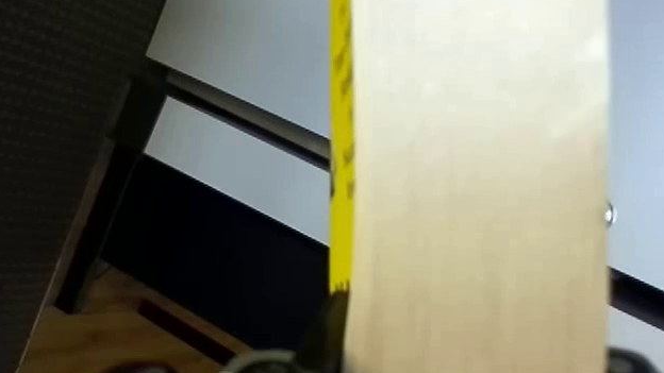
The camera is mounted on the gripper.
[INFO] nearer of the point at x=409, y=112 and the point at x=248, y=129: The point at x=409, y=112.
[INFO] farther object (the point at x=625, y=75 | the point at x=83, y=168): The point at x=83, y=168.
[INFO] camera depth of the point at x=305, y=241: 5.1 feet.
[INFO] distance between the point at x=409, y=112 and the point at x=305, y=241: 4.7 feet.
[INFO] depth reading for the point at x=403, y=345: 0.4 feet.
[INFO] camera depth of the point at x=653, y=85: 4.0 feet.
